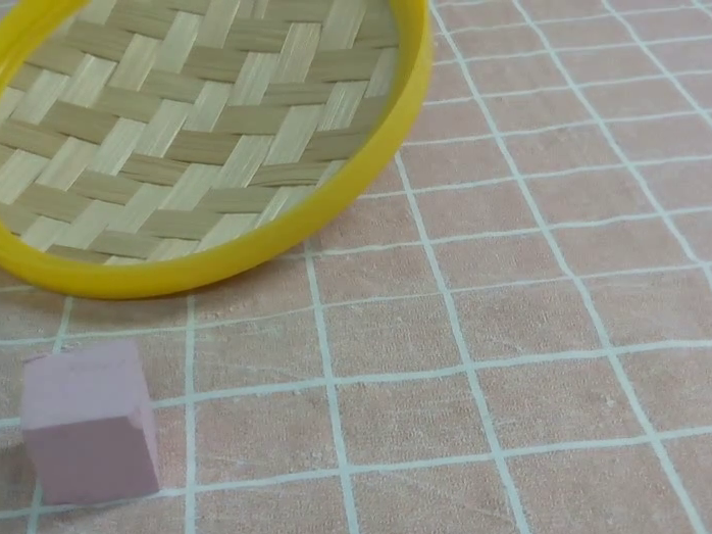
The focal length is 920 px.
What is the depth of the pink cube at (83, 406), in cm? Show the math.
Real span ≈ 4.9 cm
Opposite edges: (71, 350), (105, 502)
Apparent span = sqrt((105 - 71)^2 + (502 - 350)^2) = 156 px
Distance from the camera = focal length * real span / apparent span = 920 * 4.9 / 156 = 28.9 cm
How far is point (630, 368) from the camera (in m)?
0.32
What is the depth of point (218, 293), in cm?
36.4
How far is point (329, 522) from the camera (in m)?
0.28
